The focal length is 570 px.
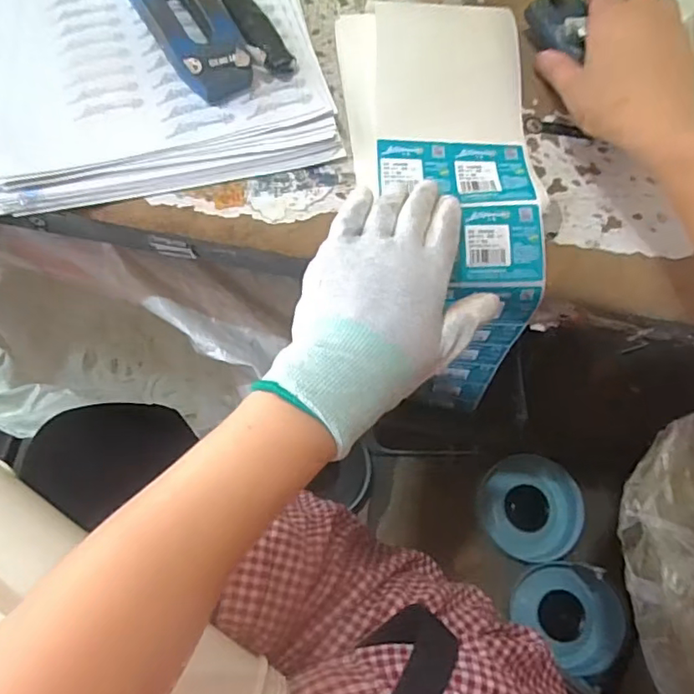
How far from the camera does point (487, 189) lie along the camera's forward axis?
1.362 ft

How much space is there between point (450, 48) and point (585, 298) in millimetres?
211

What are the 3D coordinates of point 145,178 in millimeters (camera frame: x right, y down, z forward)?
(-140, -117, 389)

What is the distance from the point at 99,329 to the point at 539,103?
0.57 meters

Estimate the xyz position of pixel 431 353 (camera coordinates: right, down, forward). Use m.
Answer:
(0.048, 0.004, 0.325)

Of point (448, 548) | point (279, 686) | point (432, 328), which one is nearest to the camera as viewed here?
point (432, 328)

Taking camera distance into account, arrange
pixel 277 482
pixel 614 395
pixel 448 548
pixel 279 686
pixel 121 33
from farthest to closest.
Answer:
pixel 614 395, pixel 448 548, pixel 121 33, pixel 279 686, pixel 277 482

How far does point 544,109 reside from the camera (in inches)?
17.59

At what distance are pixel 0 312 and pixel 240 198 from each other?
0.41 meters

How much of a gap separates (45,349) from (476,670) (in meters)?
0.59

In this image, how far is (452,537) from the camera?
89.1 centimetres

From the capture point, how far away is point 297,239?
1.301 feet

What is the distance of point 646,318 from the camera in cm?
41.2

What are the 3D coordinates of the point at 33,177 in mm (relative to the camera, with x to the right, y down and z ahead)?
(-208, -112, 368)

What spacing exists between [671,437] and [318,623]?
33.7cm

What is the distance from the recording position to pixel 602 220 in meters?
0.42

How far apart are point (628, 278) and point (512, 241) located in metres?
0.09

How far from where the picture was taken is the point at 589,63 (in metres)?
0.39

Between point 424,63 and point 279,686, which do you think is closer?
point 279,686

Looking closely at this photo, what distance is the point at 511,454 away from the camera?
930 millimetres

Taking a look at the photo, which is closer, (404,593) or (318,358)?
(318,358)

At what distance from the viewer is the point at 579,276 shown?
40.9cm

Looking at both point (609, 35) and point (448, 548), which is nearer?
point (609, 35)
